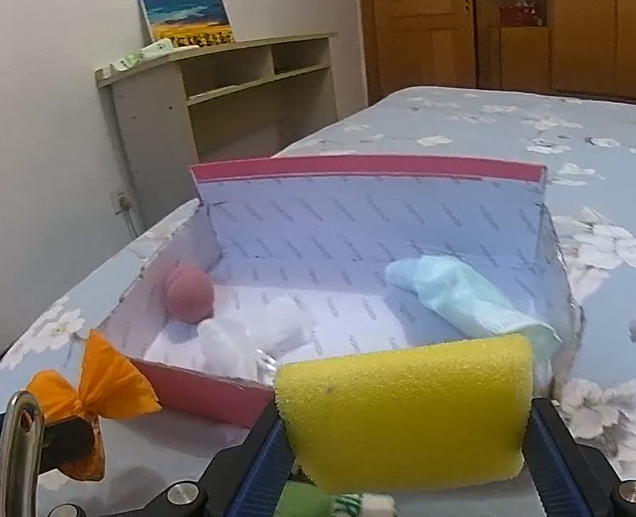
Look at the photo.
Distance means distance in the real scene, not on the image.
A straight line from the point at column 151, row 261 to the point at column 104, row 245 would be 1.36 meters long.
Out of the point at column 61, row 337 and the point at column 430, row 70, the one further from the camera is the point at column 430, row 70.
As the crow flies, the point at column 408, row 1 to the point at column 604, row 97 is 1.61 meters.
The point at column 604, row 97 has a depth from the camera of 2.12 meters.
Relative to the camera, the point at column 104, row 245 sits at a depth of 1.50 meters.
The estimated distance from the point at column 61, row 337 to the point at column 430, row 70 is 3.26 meters.
